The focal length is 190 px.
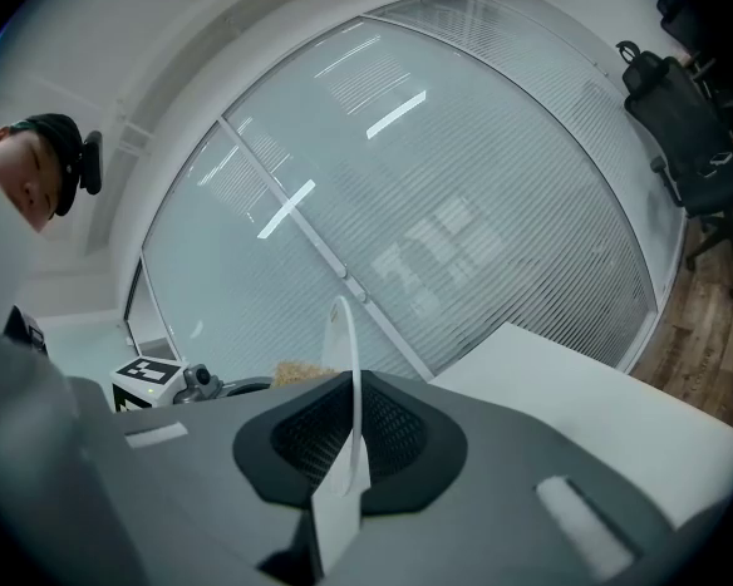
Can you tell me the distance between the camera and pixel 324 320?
62.9 centimetres

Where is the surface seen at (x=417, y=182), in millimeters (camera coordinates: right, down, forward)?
(163, -345, 531)

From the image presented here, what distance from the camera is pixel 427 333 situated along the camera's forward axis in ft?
1.88

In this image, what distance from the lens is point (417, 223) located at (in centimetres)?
54.7

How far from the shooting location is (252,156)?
617 mm

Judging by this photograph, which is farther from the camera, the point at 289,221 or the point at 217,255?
the point at 217,255

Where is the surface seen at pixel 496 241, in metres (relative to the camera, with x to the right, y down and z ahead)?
(0.401, -0.153, 0.508)

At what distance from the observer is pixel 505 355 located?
1.261 ft

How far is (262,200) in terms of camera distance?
0.63 metres

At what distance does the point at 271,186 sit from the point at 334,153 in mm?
270

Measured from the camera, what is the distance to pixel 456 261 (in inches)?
21.17

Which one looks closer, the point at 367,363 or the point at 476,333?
the point at 476,333

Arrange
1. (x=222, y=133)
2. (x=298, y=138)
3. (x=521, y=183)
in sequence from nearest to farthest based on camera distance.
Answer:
(x=521, y=183) < (x=298, y=138) < (x=222, y=133)

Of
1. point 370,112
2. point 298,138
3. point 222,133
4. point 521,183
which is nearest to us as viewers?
point 521,183

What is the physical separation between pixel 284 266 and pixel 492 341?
0.70m

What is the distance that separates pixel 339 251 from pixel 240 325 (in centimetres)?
52.1

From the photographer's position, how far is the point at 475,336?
1.797 feet

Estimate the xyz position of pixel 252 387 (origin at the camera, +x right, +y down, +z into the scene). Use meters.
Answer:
(-0.126, 0.107, 0.182)

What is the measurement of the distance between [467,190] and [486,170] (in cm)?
10.6

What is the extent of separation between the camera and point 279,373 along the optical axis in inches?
6.30

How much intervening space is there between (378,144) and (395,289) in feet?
1.62

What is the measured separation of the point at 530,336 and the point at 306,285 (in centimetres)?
65.5

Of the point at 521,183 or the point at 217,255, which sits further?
the point at 217,255
